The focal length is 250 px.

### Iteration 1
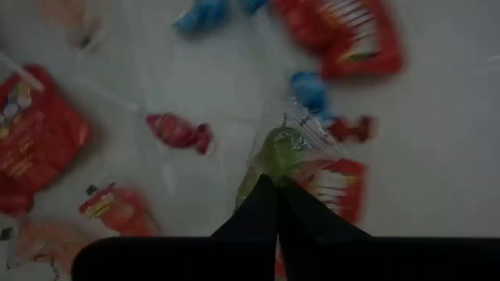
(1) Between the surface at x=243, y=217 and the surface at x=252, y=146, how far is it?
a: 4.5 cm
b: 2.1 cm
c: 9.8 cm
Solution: c
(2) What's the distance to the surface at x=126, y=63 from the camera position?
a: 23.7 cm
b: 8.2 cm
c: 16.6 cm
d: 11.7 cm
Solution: c
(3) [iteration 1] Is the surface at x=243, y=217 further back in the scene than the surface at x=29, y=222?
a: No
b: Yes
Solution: a

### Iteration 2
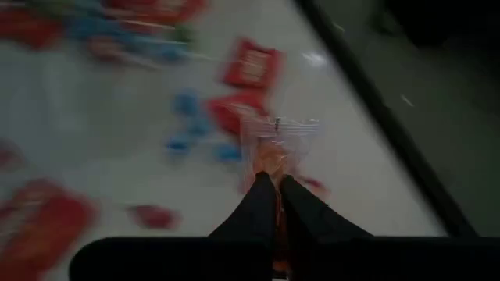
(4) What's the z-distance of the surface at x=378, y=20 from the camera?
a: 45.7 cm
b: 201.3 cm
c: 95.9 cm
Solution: b
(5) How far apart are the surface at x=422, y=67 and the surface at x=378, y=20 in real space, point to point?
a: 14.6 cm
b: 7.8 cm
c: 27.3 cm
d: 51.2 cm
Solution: d
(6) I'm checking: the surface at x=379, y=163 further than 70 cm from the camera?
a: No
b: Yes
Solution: a
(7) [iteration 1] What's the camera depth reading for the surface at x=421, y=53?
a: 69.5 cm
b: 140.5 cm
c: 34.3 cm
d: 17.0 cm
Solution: d
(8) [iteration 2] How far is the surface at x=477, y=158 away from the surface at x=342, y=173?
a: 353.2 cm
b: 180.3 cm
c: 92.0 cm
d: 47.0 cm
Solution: b
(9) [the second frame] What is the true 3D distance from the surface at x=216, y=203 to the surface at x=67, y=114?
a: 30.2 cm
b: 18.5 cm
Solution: b
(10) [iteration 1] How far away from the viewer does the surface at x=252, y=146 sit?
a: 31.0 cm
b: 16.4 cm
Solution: b
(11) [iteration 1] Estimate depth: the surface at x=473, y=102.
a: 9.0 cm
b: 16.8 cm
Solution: b
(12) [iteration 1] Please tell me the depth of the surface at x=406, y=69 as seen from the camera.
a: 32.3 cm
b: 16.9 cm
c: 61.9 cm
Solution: b
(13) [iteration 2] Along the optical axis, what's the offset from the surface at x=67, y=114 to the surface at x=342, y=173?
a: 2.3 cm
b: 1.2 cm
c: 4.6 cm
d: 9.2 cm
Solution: c
